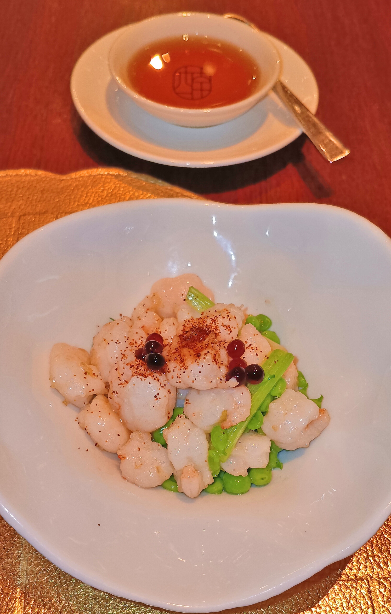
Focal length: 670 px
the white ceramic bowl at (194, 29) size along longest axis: 0.108 m
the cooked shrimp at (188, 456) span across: 0.017 m
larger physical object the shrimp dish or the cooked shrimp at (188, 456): The shrimp dish
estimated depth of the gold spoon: 0.395 m
